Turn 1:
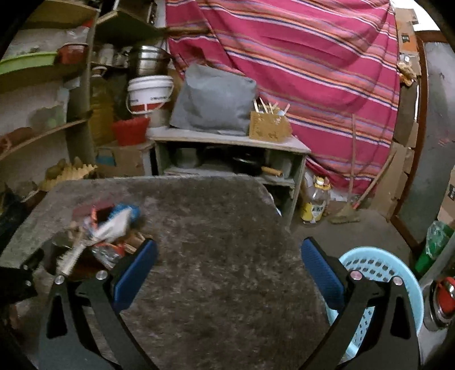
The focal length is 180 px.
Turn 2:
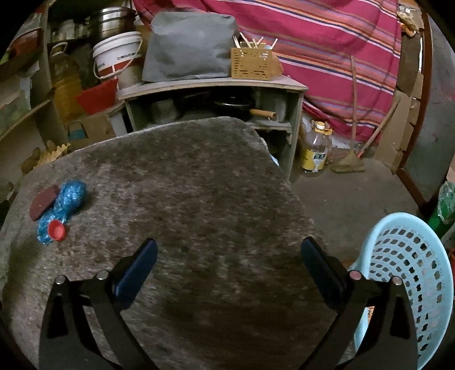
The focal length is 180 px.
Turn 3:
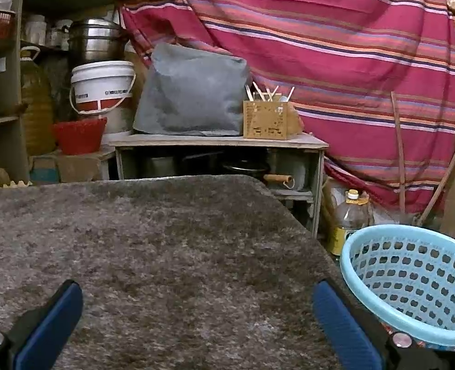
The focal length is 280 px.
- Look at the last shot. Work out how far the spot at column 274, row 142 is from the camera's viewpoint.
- 91.6 cm.
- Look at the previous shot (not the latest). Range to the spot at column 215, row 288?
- 13.1 cm.
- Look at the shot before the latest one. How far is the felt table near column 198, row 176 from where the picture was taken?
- 23.5 cm.
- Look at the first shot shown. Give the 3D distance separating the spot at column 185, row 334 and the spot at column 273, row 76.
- 120.2 cm.
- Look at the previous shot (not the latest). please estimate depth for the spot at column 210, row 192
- 21.3 cm.
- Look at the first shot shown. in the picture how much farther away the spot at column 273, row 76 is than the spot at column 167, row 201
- 51.7 cm.
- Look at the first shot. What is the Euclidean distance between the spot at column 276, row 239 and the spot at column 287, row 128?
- 73.5 cm.
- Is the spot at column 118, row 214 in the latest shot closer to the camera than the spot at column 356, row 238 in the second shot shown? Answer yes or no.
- Yes.
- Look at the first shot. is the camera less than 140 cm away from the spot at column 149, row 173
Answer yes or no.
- Yes.
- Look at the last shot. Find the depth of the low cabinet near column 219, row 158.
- 110.3 cm.
